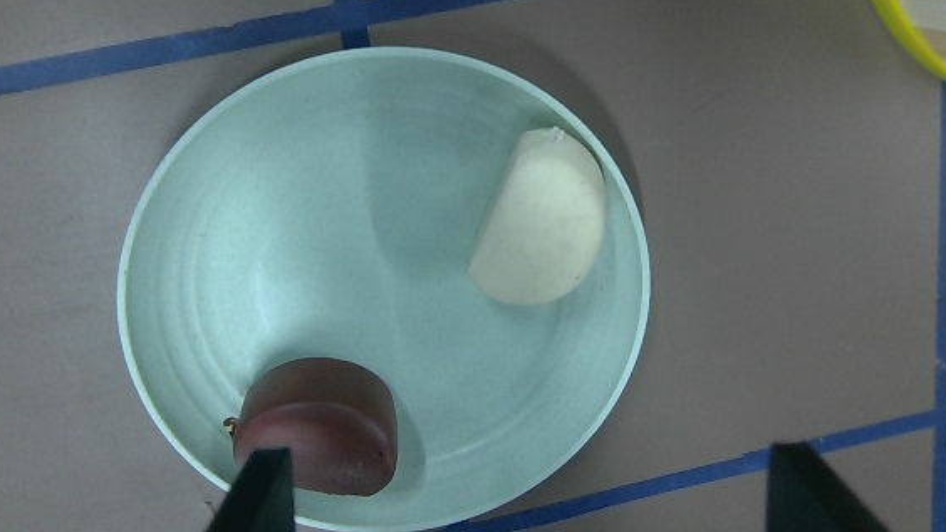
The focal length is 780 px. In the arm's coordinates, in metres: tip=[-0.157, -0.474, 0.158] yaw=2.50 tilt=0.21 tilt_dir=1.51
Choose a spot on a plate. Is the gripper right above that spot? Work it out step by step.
Plate: at (304, 225)
Spot straight below the gripper: (448, 221)
Gap right in the picture ≈ -0.057 m
Gap up in the picture ≈ 0.001 m
Picture right, in the arm's axes = (cos(yaw), sin(yaw)) = (cos(2.50), sin(2.50)) = (-0.801, 0.598)
Picture up, in the arm's axes = (-sin(yaw), cos(yaw)) = (-0.598, -0.801)
Move = gap right × picture right + gap up × picture up = -0.057 × (-0.801, 0.598) + 0.001 × (-0.598, -0.801) = (0.045, -0.035) m
Target = tip + move = (-0.157, -0.474) + (0.045, -0.035) = (-0.112, -0.509) m
Distance to move = √(0.045² + (-0.035)²) = 0.057 m
Lined up (within 0.02 m)? 0.057 ≥ 0.02, so no
